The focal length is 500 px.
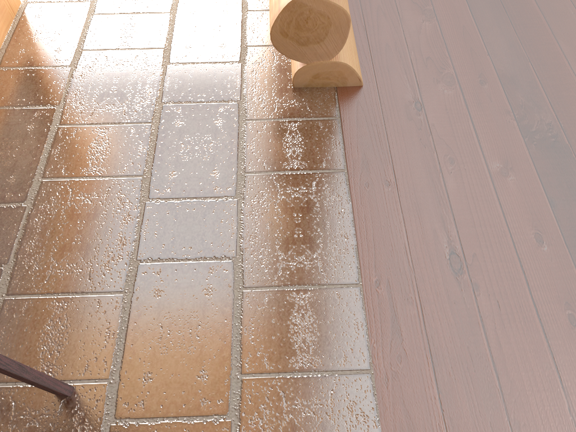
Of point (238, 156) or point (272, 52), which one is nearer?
point (238, 156)

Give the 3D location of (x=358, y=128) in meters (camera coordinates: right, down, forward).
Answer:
(0.31, -0.38, 2.17)

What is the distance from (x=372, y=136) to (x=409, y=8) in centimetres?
97

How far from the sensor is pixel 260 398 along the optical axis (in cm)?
152

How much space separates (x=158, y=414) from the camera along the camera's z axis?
1497 millimetres

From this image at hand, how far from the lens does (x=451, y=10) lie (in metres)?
2.66

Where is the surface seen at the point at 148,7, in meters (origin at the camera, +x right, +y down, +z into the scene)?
(-0.75, -1.12, 2.68)

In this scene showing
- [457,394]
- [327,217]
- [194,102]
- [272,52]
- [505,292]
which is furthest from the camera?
[272,52]

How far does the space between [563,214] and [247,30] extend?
5.60ft

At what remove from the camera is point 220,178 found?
2.01 m

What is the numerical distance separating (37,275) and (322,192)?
1086 millimetres

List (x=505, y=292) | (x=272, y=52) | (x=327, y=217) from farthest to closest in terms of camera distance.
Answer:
(x=272, y=52)
(x=327, y=217)
(x=505, y=292)

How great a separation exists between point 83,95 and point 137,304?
44.0 inches

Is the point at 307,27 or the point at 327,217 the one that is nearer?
the point at 327,217

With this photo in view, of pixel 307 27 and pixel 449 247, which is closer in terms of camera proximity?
pixel 449 247

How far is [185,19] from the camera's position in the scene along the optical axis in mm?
2620

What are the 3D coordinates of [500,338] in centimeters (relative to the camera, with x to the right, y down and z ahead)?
(70, 40, 163)

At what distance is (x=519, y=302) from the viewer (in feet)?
5.58

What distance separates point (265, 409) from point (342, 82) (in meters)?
1.47

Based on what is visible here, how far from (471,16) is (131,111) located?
1809 millimetres

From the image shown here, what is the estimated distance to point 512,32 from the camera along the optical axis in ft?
8.35

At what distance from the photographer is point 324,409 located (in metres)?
1.50

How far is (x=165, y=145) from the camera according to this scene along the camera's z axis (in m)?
2.11
